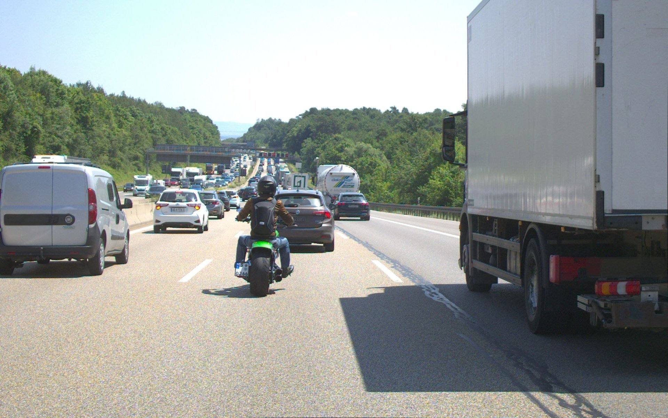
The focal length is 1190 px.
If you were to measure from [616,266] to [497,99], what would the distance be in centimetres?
447

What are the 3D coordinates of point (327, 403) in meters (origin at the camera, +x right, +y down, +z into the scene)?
(-0.03, 1.39, 8.40)

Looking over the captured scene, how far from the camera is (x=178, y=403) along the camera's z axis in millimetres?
8338

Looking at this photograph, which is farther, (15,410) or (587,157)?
(587,157)

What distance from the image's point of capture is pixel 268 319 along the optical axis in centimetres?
1363

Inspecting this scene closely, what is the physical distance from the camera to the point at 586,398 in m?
8.81

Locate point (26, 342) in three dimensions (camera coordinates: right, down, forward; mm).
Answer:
(-2920, 1311, 11417)

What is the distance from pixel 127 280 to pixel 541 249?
8.29 m

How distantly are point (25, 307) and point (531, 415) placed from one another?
28.0ft

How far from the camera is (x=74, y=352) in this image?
35.4ft

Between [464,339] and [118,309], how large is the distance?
4761 mm

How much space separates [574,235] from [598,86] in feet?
7.29

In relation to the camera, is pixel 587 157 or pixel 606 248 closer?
pixel 587 157

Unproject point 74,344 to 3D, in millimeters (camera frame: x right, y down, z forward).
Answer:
(-2461, 1325, 11400)

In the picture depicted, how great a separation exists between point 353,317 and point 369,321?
51 cm

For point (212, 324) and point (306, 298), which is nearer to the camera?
point (212, 324)

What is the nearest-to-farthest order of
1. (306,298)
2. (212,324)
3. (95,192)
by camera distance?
(212,324)
(306,298)
(95,192)

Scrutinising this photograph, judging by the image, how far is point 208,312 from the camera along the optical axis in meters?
14.3

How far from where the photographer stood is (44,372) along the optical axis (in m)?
9.62

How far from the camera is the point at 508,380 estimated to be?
942 centimetres

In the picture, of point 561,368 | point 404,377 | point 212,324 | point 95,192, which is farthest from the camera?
point 95,192

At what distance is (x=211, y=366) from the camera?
32.9 feet

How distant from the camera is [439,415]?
311 inches
